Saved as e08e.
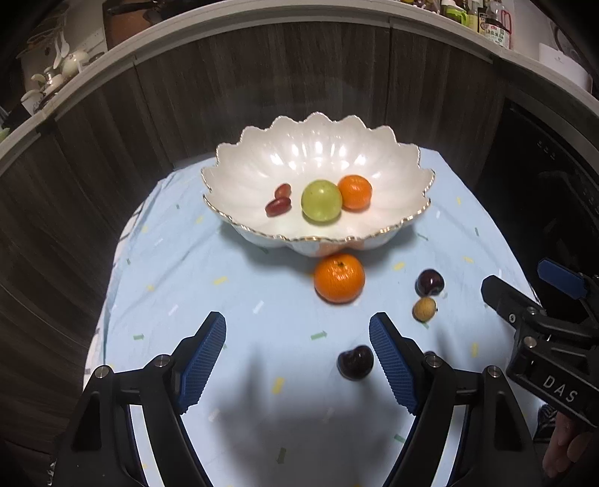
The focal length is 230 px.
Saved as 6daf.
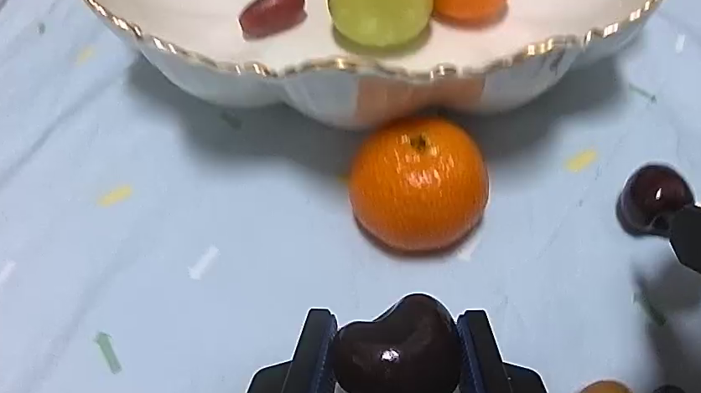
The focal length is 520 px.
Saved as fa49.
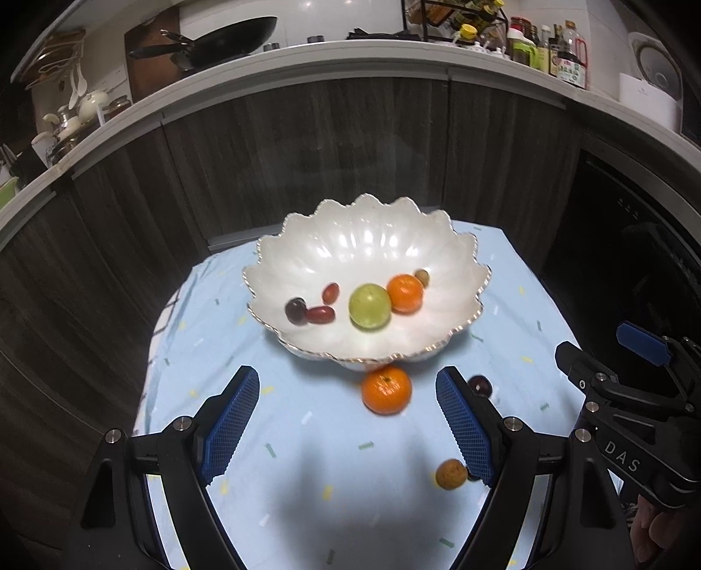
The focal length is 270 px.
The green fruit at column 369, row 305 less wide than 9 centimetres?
yes

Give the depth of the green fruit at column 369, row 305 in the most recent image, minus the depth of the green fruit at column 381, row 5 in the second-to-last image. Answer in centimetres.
7.6

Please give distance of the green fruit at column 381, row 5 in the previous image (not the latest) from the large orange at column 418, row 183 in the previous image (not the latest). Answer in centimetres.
9.3

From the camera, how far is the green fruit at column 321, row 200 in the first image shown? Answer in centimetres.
24.8

